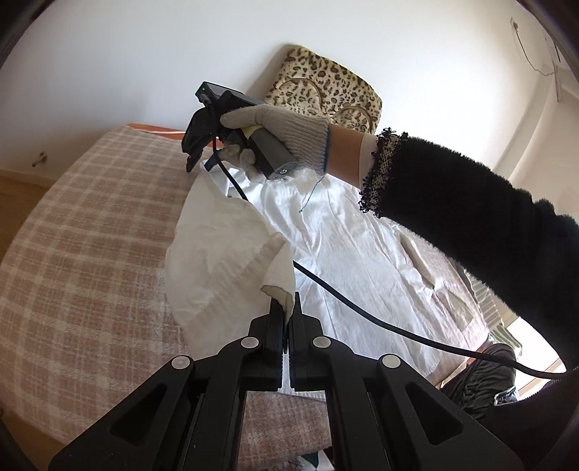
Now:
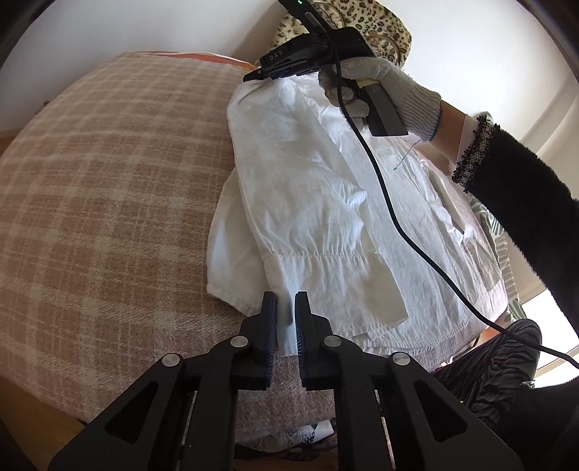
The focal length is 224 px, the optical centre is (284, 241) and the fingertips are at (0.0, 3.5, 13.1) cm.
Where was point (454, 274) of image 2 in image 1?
[422, 329]
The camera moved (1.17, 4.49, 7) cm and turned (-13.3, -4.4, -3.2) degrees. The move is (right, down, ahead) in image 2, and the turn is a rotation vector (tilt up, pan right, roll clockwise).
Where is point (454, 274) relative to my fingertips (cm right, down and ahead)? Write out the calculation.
In image 1: (422, 329)
Lens distortion: too large to triangulate
Estimated depth: about 24.8 cm
Right of the camera: about 24.0 cm
Down from the camera: about 4.7 cm
Offset = (right, down, depth) - fingertips = (24.0, 4.7, 24.8) - (0.0, 3.5, 13.1) = (24.0, 1.2, 11.7) cm
Would the fingertips close on that exact spot? no
